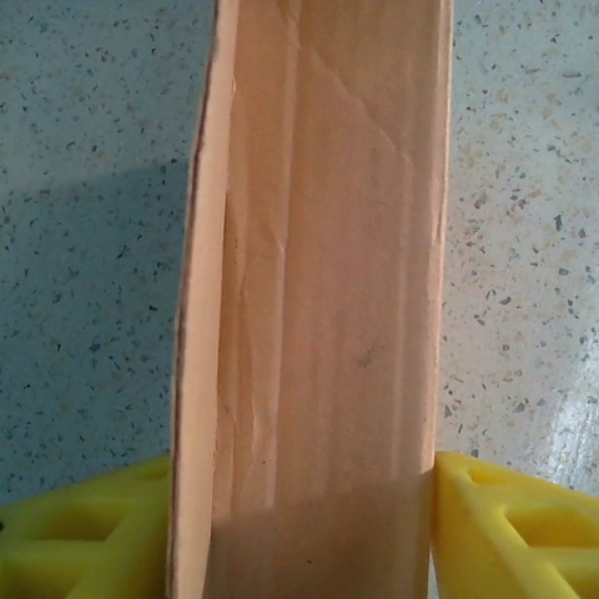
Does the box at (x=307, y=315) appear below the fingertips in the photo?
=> no
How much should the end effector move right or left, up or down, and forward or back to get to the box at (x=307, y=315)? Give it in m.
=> left by 0.002 m, up by 0.034 m and forward by 0.003 m
